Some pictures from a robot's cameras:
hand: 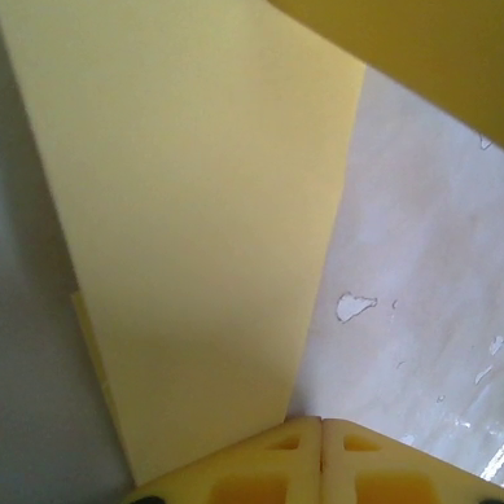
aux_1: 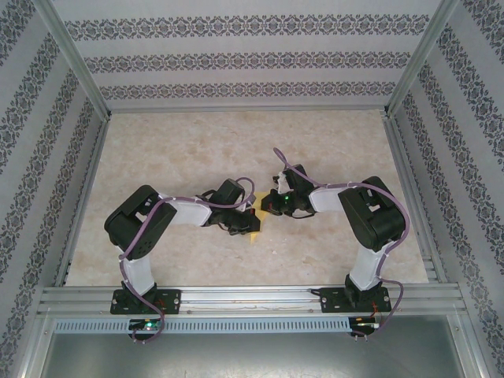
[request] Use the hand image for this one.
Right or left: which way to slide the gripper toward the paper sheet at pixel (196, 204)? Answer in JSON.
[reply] {"result": "left"}
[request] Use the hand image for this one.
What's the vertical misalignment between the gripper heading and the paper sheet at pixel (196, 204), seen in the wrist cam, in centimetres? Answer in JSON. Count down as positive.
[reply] {"down_cm": -5.1}
